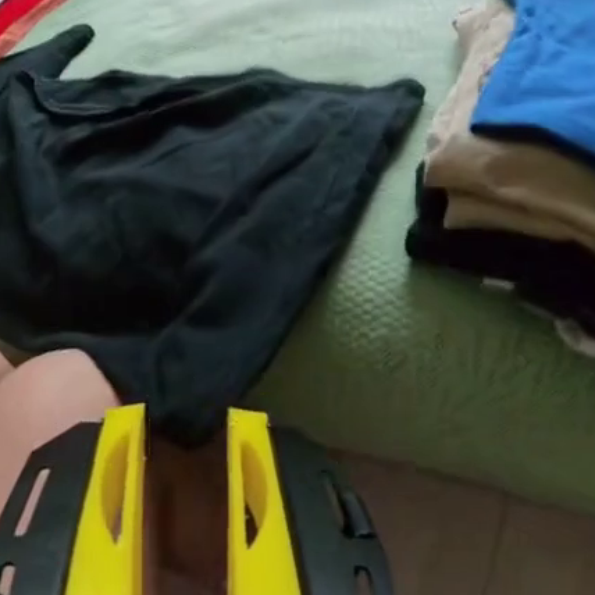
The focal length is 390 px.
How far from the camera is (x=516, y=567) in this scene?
57.2cm

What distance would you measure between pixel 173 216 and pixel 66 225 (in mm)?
122

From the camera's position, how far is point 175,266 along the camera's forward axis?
0.308 meters

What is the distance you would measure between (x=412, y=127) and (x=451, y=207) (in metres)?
0.140

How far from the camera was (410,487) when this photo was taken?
2.190ft

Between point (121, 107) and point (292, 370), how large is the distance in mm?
384

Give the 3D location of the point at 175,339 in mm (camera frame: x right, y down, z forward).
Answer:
(-89, 29, 278)

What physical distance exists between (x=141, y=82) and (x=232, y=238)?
318 mm

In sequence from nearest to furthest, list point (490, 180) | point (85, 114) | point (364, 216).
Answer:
point (490, 180)
point (364, 216)
point (85, 114)

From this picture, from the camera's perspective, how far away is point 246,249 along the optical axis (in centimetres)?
30.0

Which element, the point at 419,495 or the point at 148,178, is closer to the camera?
the point at 148,178

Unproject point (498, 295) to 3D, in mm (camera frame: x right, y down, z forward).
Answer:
(142, -9, 268)

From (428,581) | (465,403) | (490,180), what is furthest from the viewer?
(428,581)

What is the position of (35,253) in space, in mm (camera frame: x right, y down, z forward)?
(-262, -62, 348)

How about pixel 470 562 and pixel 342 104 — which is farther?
pixel 470 562

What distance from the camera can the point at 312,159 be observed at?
33.8cm

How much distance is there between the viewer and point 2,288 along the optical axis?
1.136 feet

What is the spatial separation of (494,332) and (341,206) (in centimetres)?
14.3

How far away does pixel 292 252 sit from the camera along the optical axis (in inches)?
11.68

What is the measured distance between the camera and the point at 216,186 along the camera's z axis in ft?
1.100

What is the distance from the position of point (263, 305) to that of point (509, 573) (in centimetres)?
71.4

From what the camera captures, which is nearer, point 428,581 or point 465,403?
point 465,403

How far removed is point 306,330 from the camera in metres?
0.295
